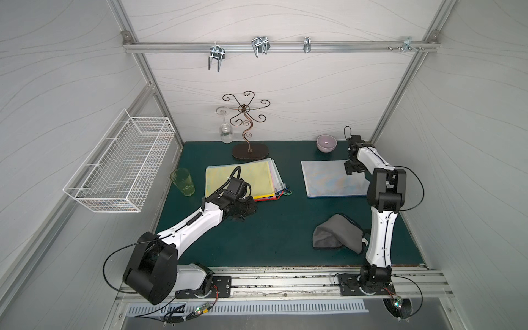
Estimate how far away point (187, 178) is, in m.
0.916
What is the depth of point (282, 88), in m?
1.000
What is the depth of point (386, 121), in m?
1.120
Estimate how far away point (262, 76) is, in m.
0.950
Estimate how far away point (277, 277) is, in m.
0.783
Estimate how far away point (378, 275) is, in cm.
65.8
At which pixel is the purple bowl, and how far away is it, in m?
(326, 143), 1.203 m
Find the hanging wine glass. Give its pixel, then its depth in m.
(226, 129), 0.970 m
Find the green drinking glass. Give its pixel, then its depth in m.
(181, 178), 0.961 m
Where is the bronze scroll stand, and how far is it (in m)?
(242, 152), 1.173 m
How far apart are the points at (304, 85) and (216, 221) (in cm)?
74.9
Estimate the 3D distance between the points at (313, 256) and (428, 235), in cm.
49.5
